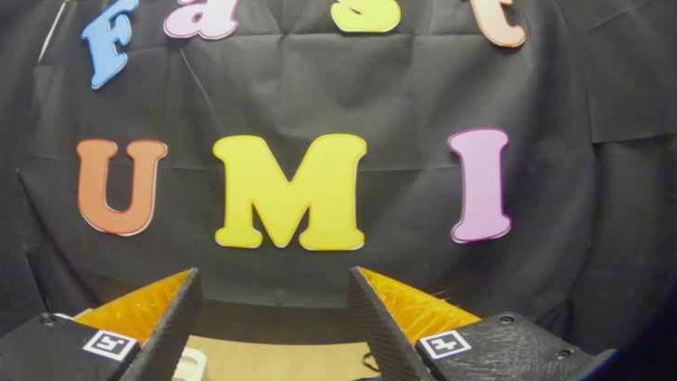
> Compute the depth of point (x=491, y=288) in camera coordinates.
735 mm
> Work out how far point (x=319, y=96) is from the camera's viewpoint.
744 mm
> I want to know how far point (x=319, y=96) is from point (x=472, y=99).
423 mm
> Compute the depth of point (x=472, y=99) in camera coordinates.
742 mm
